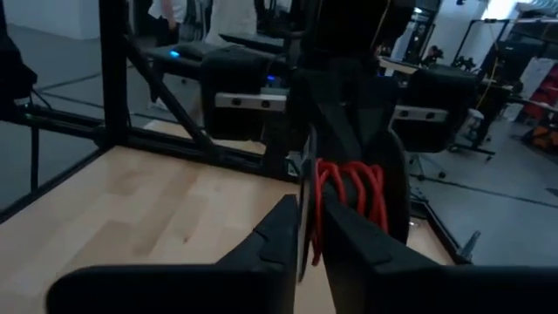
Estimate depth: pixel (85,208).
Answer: 44.1 centimetres
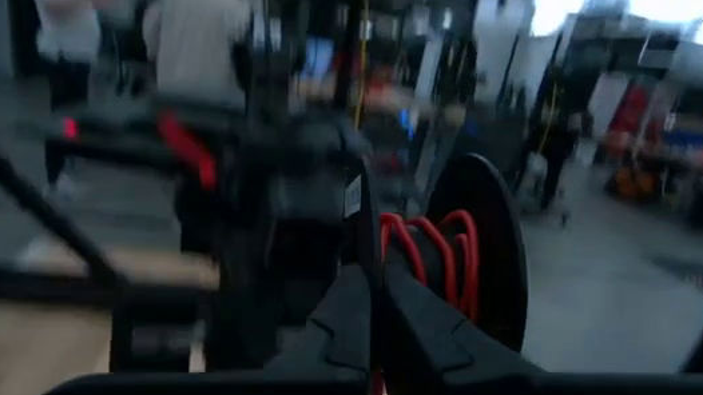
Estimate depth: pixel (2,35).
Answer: 455.8 centimetres
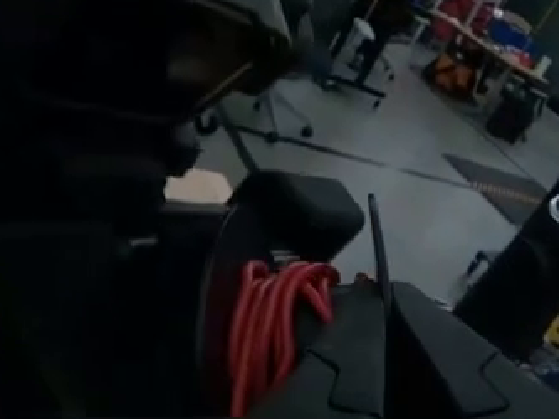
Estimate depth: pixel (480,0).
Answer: 518.2 centimetres
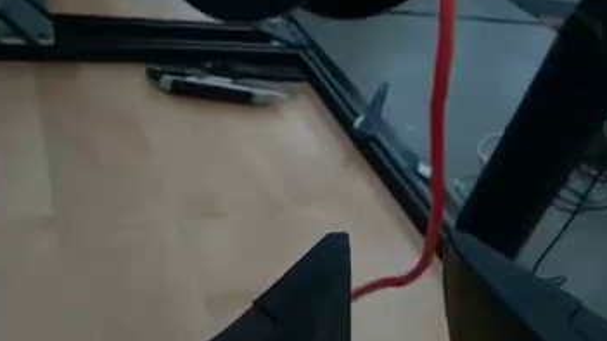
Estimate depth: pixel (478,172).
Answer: 216.2 centimetres
